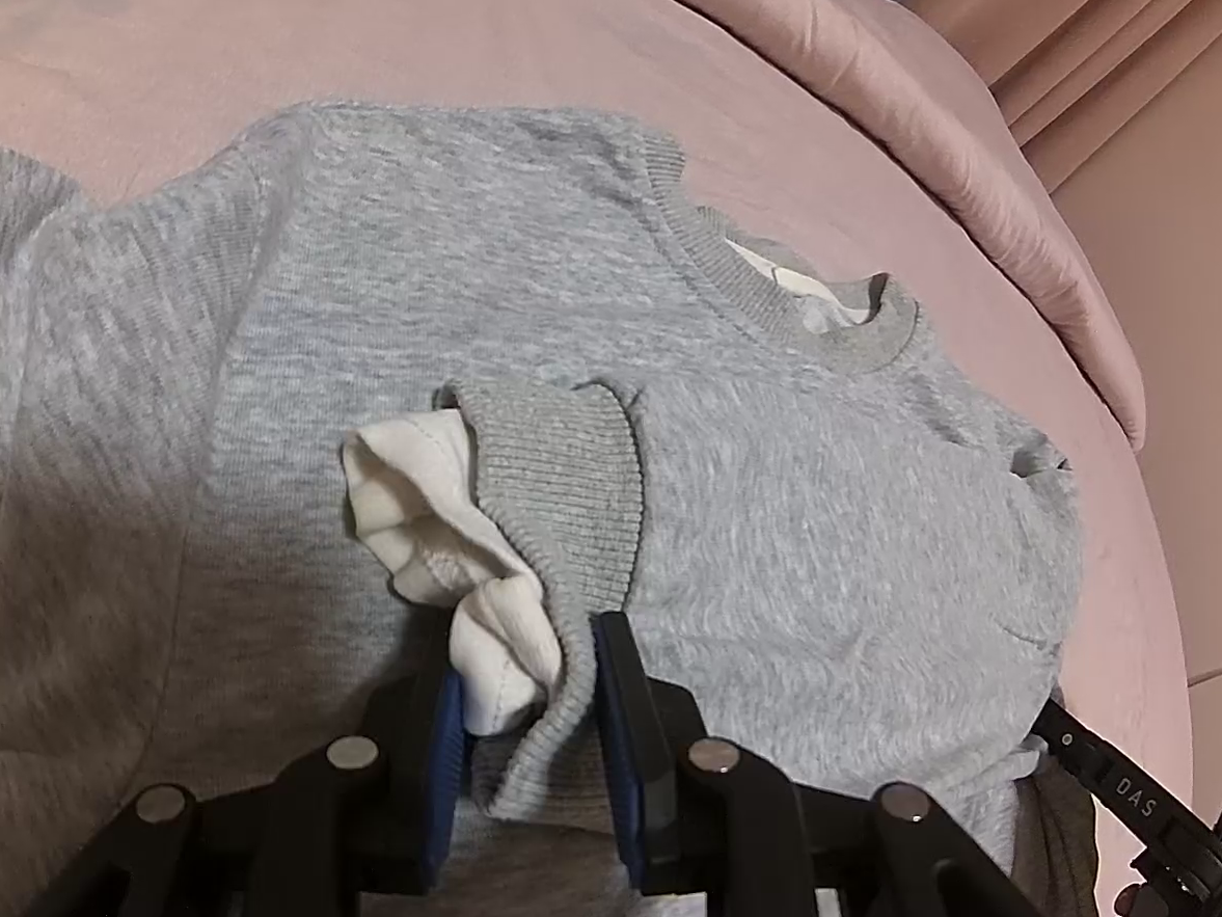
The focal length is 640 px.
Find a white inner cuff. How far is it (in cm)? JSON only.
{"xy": [415, 493], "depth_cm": 10.9}
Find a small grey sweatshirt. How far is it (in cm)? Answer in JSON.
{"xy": [789, 483], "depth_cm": 15.8}
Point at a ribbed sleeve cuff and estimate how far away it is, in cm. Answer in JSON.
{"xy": [561, 504], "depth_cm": 11.7}
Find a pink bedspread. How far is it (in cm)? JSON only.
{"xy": [322, 5], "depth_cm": 17.6}
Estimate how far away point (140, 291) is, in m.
0.085
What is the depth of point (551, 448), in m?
0.121
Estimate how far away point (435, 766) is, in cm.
7.5
